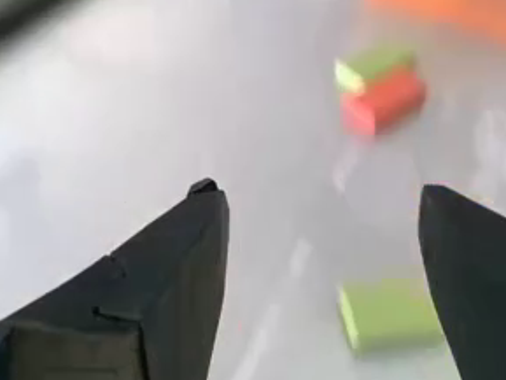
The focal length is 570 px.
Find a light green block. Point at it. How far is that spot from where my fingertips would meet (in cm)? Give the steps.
Where the fingertips would meet: at (327, 207), depth: about 11.0 cm
Light green block: at (389, 312), depth: about 28.4 cm
Ahead = object depth - fingertip depth = 28.4 - 11.0 = 17.4 cm
Right of the fingertips: about 4.7 cm
Down from the fingertips: about 8.3 cm
Straight-line distance = sqrt(ahead^2 + right^2 + down^2) = sqrt(17.4^2 + 4.7^2 + 8.3^2) = 19.8 cm
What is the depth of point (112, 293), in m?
0.064
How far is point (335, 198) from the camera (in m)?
0.351
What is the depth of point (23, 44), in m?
0.439
